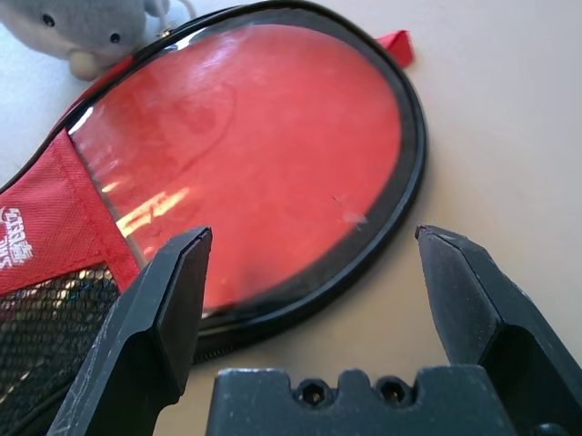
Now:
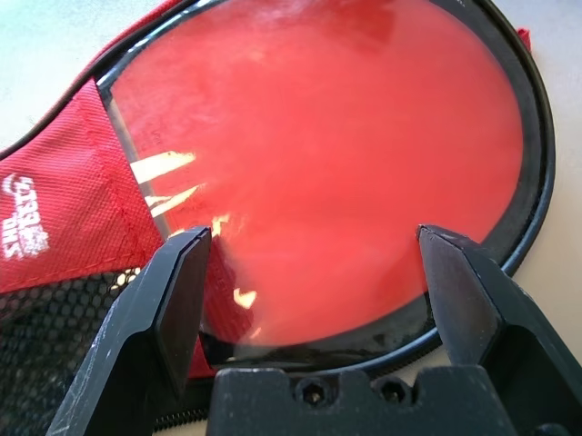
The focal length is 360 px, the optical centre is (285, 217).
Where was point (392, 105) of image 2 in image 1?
[306, 116]
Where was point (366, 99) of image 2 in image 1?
[285, 113]
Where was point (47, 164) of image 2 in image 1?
[30, 196]
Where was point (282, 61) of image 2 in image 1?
[216, 92]
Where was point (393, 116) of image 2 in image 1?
[307, 124]
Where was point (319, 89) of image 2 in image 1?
[248, 110]
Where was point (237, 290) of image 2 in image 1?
hidden
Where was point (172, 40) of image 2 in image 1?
[125, 86]
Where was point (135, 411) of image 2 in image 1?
on the gripper
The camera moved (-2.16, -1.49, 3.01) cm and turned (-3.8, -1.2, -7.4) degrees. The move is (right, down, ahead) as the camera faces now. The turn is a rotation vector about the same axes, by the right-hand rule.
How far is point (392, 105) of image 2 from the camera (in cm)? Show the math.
Match in image 1: (306, 116)
Lens distortion: small
With the camera's turn undone = (306, 116) rotated by (3.8, 1.2, 7.4) degrees = (329, 94)
Disparity in x = 329 - 392 = -63 px
Pixels from centre = 329 - 285 = 44 px
Depth = (focal length * move right - pixels from centre * move ahead) / disparity = (360 * (-2.16) - 44 * 3.01) / (-63) = (-777.6 - 132.44) / (-63) = -910.04 / (-63) = 14.4 cm
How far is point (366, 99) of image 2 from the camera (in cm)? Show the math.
Match in image 1: (285, 113)
Lens distortion: small
With the camera's turn undone = (285, 113) rotated by (3.8, 1.2, 7.4) degrees = (308, 88)
Disparity in x = 308 - 366 = -58 px
Pixels from centre = 308 - 285 = 23 px
Depth = (focal length * move right - pixels from centre * move ahead) / disparity = (360 * (-2.16) - 23 * 3.01) / (-58) = (-777.6 - 69.23) / (-58) = -846.83 / (-58) = 14.6 cm
